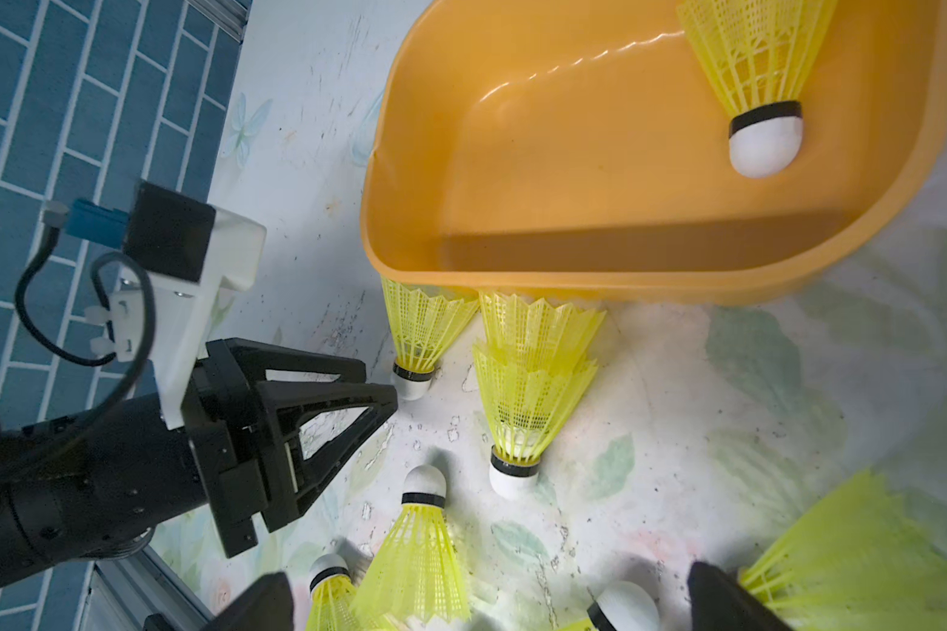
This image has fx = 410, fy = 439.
Looking at the image, the neon shuttlecock at [757, 22] is positioned relative to the yellow-green shuttlecock at [530, 398] in this vertical direction: up.
If the robot picked up the neon shuttlecock at [757, 22], it would carry it to the yellow-green shuttlecock at [530, 398] by moving it to the left in the frame.
